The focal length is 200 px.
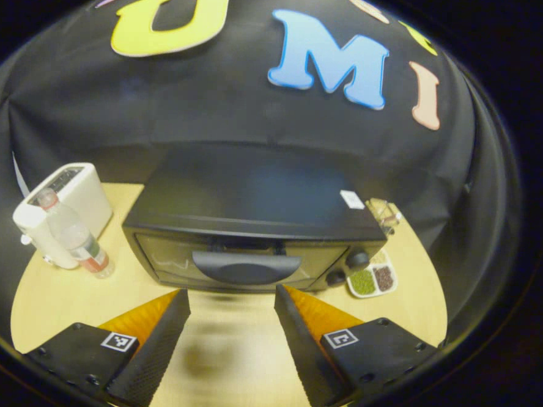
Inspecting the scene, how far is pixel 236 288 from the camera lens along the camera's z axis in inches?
11.36

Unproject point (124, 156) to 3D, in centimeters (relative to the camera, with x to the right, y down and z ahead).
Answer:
(-42.1, -16.7, 43.9)

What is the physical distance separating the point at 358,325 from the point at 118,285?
0.376 metres

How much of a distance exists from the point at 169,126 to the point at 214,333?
532 mm

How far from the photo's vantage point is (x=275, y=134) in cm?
49.8

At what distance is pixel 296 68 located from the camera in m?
0.378

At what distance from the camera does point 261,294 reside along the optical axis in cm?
31.2

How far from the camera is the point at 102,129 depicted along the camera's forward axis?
1.171 ft

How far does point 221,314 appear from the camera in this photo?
0.264 metres

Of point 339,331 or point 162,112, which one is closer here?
point 339,331

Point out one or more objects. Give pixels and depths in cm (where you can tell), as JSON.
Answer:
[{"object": "curved handle", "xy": [246, 267]}, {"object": "black electric oven", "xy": [251, 227]}, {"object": "clear plastic bottle", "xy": [77, 234]}, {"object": "white toaster", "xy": [89, 195], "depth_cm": 28.7}]

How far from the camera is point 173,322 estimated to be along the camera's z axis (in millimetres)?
95

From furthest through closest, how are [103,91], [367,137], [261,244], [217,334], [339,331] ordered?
[367,137]
[103,91]
[217,334]
[261,244]
[339,331]

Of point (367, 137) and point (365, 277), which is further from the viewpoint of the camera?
point (367, 137)

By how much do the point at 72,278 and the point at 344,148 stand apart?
796 millimetres

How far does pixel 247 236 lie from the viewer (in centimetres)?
18.4

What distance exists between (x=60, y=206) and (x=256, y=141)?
0.476 meters

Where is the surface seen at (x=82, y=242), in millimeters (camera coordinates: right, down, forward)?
(-292, 72, 193)
